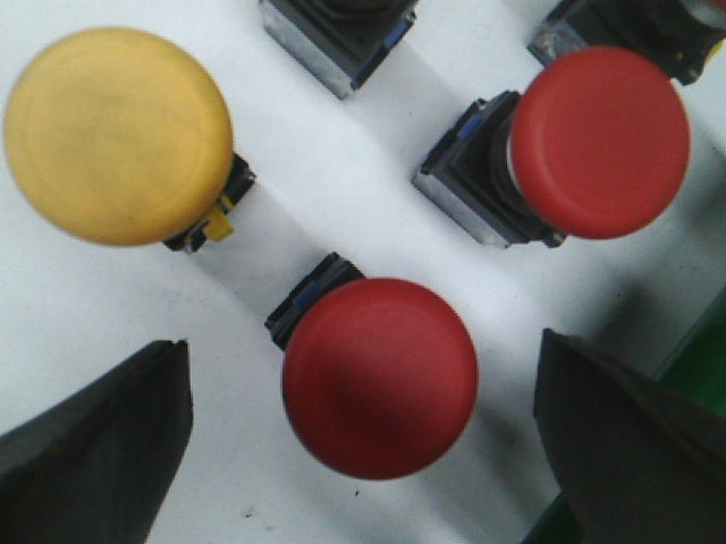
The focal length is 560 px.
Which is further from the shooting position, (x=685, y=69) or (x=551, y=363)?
(x=685, y=69)

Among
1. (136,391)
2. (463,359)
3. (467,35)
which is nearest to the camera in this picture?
(136,391)

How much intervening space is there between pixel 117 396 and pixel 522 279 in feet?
0.461

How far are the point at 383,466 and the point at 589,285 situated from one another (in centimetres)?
11.9

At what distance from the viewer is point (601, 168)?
0.114 meters

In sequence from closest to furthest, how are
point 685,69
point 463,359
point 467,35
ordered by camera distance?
point 463,359
point 685,69
point 467,35

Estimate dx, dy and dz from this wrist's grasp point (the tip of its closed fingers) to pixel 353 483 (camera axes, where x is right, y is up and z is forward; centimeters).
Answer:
(-0.3, -4.3, 6.6)

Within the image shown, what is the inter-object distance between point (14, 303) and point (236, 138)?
0.080 meters

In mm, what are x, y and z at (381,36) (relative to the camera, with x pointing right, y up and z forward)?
(5, 55, 145)

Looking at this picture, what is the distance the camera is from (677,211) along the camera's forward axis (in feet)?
0.659

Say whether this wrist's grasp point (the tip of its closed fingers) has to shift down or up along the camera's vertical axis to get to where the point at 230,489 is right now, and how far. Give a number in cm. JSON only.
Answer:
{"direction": "down", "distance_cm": 4.2}

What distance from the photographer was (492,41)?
18.9 centimetres

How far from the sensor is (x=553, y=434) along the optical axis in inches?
4.35

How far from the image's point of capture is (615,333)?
0.647 ft

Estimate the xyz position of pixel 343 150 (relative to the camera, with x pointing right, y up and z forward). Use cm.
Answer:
(-0.7, 3.2, 18.0)

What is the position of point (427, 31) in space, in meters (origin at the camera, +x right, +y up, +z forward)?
(0.021, 0.072, 0.185)

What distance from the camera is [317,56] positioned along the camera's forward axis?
160 millimetres

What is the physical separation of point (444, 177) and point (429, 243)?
34 mm

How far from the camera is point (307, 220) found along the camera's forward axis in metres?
0.179

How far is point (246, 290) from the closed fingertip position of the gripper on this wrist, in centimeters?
7.2

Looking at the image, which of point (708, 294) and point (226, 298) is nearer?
point (226, 298)

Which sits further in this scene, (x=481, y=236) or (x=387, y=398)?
(x=481, y=236)

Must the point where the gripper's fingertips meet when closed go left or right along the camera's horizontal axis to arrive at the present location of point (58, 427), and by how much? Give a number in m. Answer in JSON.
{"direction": "left", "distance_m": 0.041}

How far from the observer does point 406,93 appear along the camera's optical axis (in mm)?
184

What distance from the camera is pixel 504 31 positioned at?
189mm

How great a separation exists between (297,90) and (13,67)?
8.2cm

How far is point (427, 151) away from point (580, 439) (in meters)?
0.109
